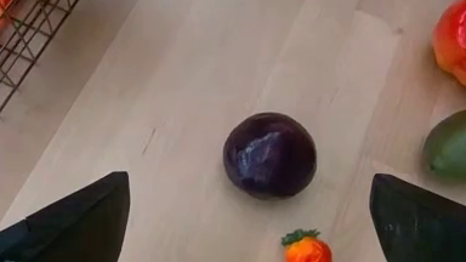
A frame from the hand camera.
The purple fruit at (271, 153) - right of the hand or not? Yes.
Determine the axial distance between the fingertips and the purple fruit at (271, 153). 16.2 cm.
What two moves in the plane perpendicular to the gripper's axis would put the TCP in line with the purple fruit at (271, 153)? Right by 3.8 cm, down by 6.0 cm.
